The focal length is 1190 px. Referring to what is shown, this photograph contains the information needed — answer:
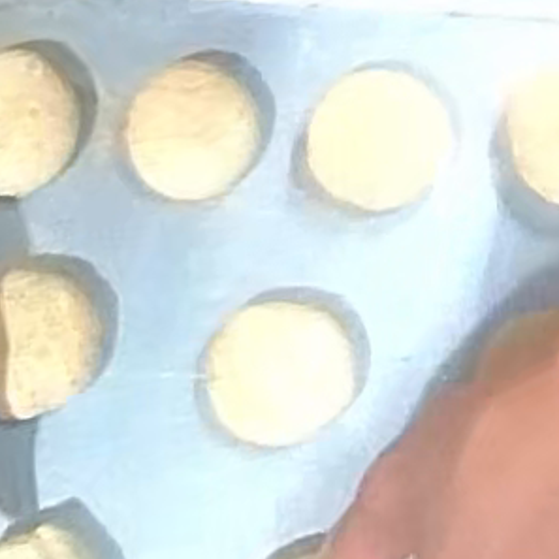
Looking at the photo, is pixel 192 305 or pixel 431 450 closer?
pixel 431 450

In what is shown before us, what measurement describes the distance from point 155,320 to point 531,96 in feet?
0.524

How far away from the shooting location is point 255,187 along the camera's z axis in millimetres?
442

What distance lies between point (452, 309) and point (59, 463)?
0.148 m

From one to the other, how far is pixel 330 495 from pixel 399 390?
0.143 ft

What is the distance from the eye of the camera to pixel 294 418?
0.404 metres

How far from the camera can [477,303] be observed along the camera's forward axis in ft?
1.393

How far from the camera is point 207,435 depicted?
1.406ft

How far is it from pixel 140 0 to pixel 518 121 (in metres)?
0.155

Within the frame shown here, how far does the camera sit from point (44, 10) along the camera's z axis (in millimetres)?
461

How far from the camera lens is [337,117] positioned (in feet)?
1.406

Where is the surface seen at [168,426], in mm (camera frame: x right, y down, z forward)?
(-39, 51, 430)

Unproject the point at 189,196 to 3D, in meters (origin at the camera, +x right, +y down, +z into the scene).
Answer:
(-0.032, -0.030, 0.427)

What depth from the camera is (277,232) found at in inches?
17.31

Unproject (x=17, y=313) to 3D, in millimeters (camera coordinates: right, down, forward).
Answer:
(-88, 11, 414)

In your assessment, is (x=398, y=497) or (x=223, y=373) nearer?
(x=398, y=497)

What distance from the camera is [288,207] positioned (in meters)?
0.440

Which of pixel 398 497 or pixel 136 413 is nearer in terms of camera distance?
pixel 398 497

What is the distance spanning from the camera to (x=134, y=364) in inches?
17.06

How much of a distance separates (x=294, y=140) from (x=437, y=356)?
96mm

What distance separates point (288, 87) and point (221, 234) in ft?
0.200
